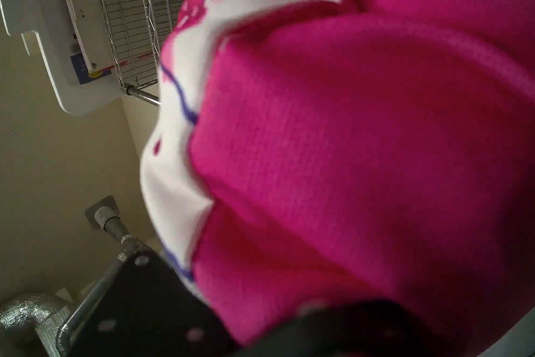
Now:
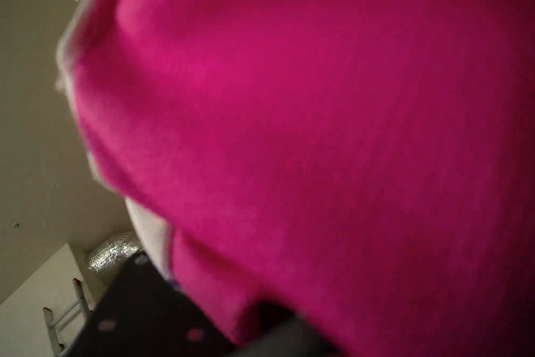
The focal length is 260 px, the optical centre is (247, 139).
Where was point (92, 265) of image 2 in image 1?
[1, 321]
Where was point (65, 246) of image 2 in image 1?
out of view
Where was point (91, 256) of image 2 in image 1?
[0, 311]
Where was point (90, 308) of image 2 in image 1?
out of view
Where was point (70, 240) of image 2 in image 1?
out of view
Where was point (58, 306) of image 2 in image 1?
out of view
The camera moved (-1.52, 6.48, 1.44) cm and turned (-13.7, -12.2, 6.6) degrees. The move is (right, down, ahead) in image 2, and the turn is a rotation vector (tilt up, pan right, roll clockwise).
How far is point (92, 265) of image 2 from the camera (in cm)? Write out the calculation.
In image 1: (1, 321)
Lens distortion: too large to triangulate
Estimated depth ≈ 210.5 cm
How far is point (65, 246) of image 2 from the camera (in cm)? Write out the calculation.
In image 1: out of view, so can't triangulate
Estimated depth ≈ 209.4 cm
